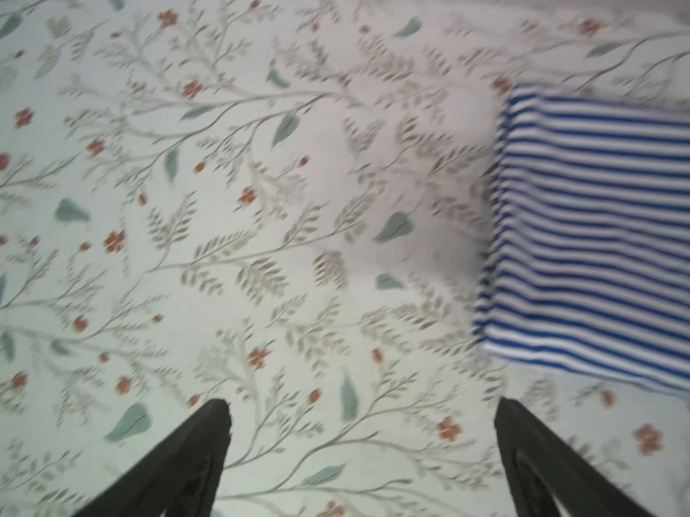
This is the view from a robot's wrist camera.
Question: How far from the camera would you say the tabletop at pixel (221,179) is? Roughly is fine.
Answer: 24 cm

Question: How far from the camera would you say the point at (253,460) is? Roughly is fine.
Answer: 20 cm

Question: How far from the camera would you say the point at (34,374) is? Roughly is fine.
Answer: 23 cm

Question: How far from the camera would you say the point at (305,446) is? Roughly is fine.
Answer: 20 cm

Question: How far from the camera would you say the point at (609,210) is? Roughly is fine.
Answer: 19 cm

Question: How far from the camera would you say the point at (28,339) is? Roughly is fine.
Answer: 23 cm

